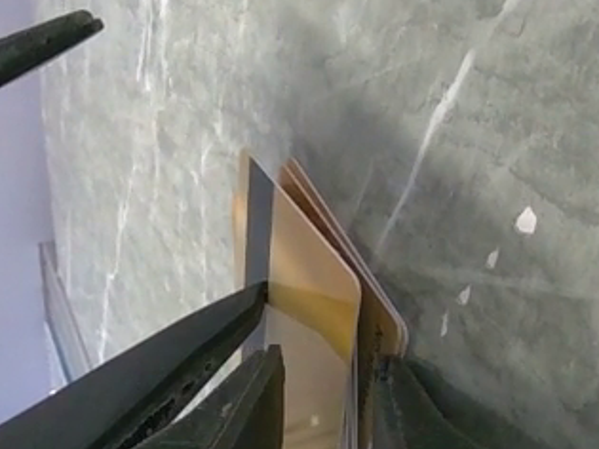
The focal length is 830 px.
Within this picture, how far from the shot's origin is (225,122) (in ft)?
0.704

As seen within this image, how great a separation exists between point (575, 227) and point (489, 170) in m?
0.018

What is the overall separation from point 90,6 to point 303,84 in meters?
0.198

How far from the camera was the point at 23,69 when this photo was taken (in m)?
0.146

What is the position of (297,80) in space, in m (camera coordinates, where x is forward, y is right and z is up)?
(0.171, 0.000, 0.029)

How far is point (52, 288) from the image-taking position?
0.615m

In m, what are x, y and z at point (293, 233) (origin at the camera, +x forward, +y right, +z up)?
(0.168, -0.001, -0.002)

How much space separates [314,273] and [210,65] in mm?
79

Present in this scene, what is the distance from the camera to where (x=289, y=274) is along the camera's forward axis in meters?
0.170

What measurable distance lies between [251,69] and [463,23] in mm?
83

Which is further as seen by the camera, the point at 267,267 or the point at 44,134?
the point at 44,134

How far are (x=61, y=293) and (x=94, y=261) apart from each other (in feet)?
0.507

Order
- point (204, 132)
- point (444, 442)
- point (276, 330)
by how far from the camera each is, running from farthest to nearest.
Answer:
point (204, 132) → point (276, 330) → point (444, 442)

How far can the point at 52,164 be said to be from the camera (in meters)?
0.519

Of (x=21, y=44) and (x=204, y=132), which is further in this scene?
(x=204, y=132)

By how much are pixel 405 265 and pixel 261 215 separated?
47 millimetres

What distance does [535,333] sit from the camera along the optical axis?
0.112 meters

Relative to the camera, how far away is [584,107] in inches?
3.82

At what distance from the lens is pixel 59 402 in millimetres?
180

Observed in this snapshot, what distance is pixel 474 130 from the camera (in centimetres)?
11.8

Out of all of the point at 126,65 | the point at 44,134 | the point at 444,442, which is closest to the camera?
the point at 444,442

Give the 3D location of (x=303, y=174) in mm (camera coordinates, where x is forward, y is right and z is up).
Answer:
(174, 1, 10)

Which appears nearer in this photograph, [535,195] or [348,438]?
[535,195]
